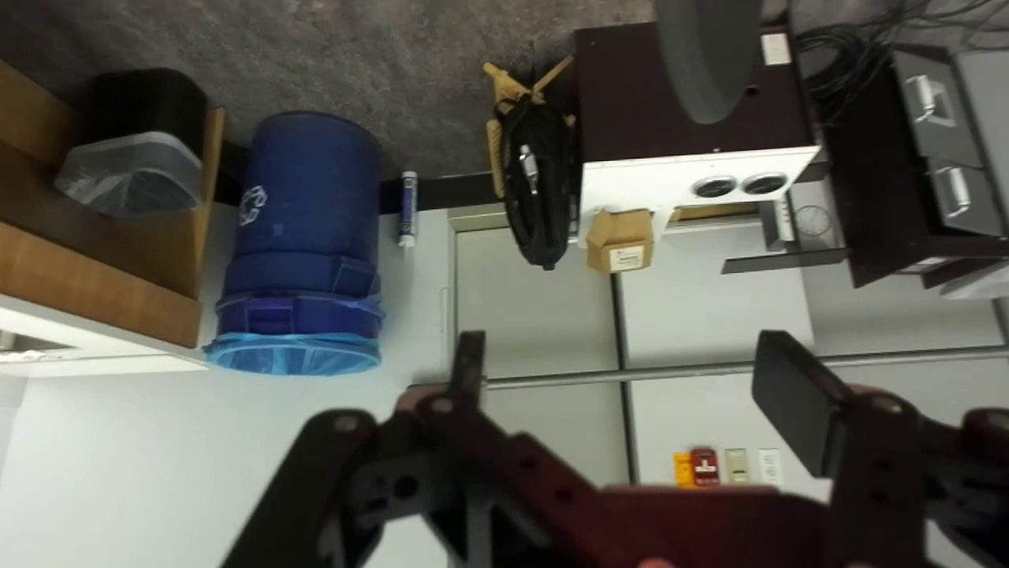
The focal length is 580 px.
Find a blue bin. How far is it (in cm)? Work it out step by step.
Pixel: (307, 237)
Endpoints: (291, 374), (310, 111)
Apparent size = sqrt((310 - 291)**2 + (374 - 111)**2) = 264 px
True size ~ 103.0 cm
Depth = focal length * true size / apparent size = 580 * 103.0 / 264 = 226.3 cm
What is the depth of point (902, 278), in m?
1.931
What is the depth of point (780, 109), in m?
1.678
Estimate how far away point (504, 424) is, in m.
2.447
